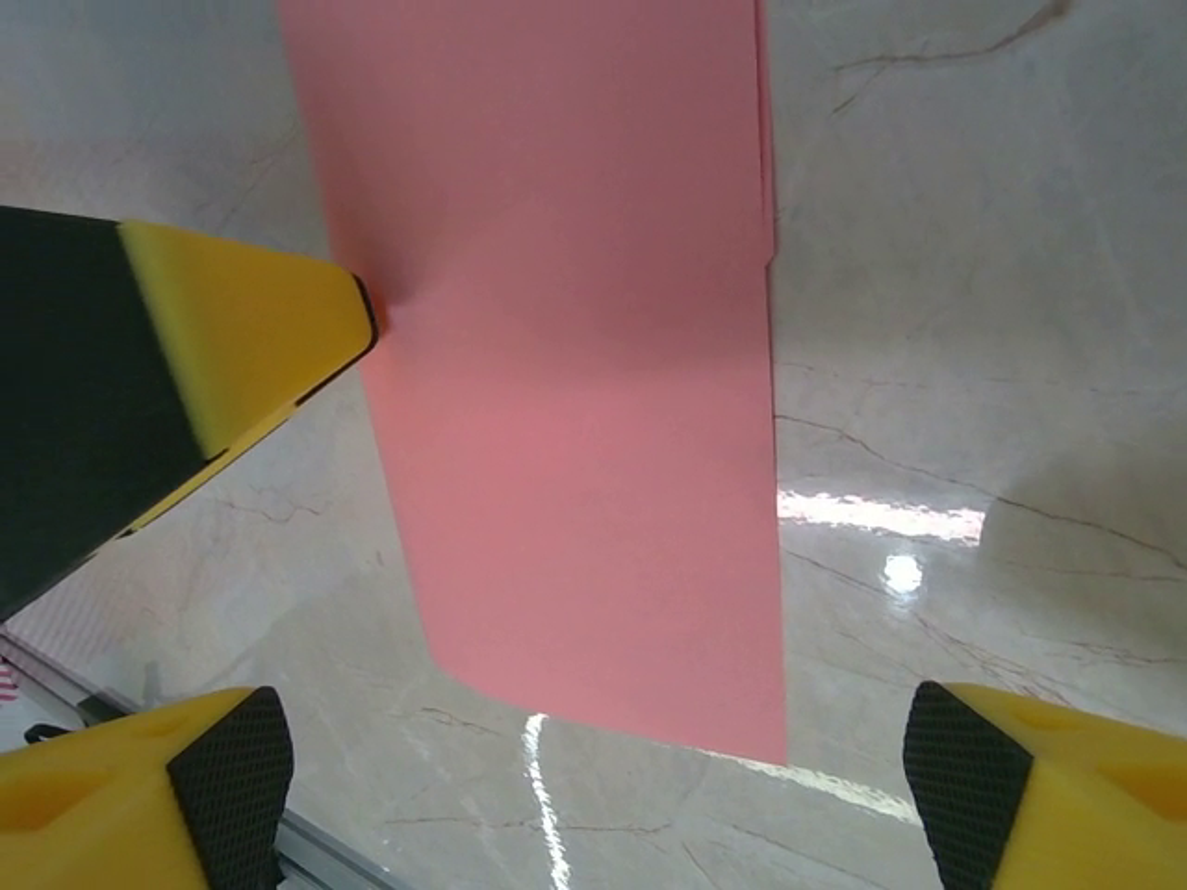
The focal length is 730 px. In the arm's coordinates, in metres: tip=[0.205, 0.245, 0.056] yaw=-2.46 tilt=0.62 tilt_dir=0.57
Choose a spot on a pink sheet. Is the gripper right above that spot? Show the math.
Pink sheet: pixel (546, 180)
Spot straight below the gripper: (751, 559)
Gap right in the image ≈ -0.041 m
Gap up in the image ≈ 0.063 m
Image right, in the arm's axes = (cos(yaw), sin(yaw)) = (cos(-2.46), sin(-2.46)) = (-0.777, -0.630)
Image up, in the arm's axes = (-sin(yaw), cos(yaw)) = (0.630, -0.777)
Move = gap right × image right + gap up × image up = -0.041 × (-0.777, -0.630) + 0.063 × (0.630, -0.777) = (0.072, -0.023) m
Goal = tip + move = (0.205, 0.245) + (0.072, -0.023) = (0.277, 0.222) m
Distance to move = √(0.072² + (-0.023)²) = 0.076 m
Lined up (within 0.02 m)? 0.076 ≥ 0.02, so no
